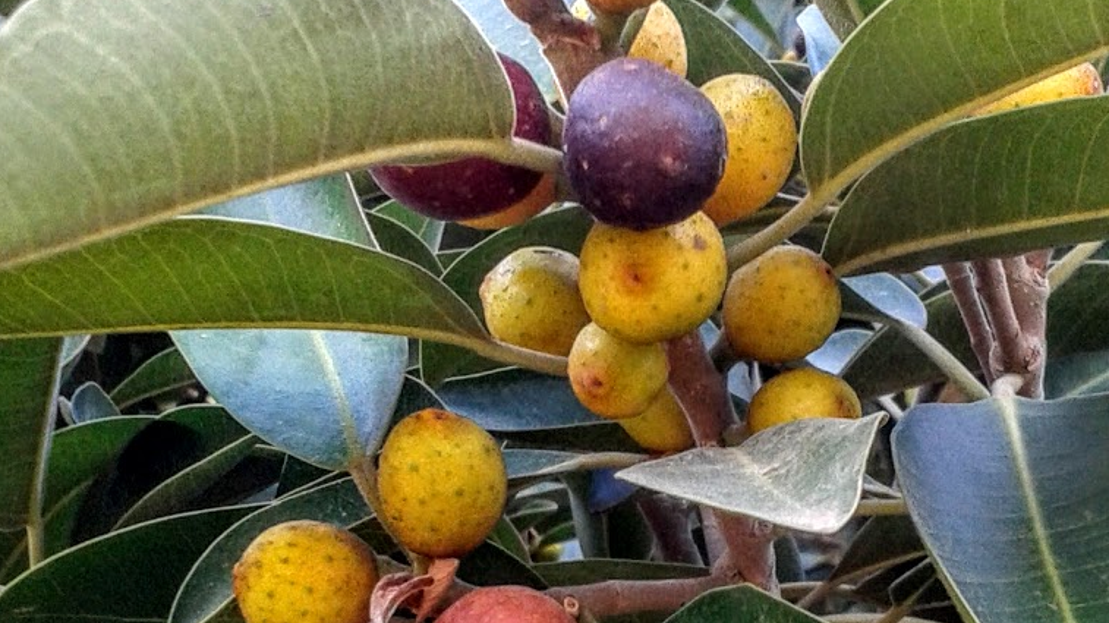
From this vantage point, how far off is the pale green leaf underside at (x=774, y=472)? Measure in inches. Approx. 9.4 in
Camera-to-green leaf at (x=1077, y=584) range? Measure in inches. Approx. 9.8 in
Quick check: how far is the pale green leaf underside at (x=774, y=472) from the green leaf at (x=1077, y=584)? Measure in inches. Approx. 1.7 in
